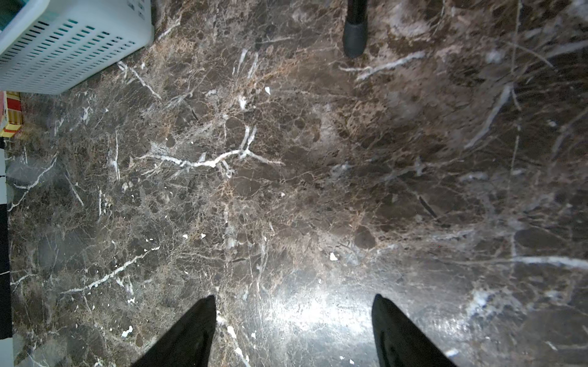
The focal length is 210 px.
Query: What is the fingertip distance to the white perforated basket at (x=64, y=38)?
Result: 35.3 cm
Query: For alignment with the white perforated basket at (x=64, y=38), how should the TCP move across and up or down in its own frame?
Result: left: 25.5 cm, up: 12.4 cm
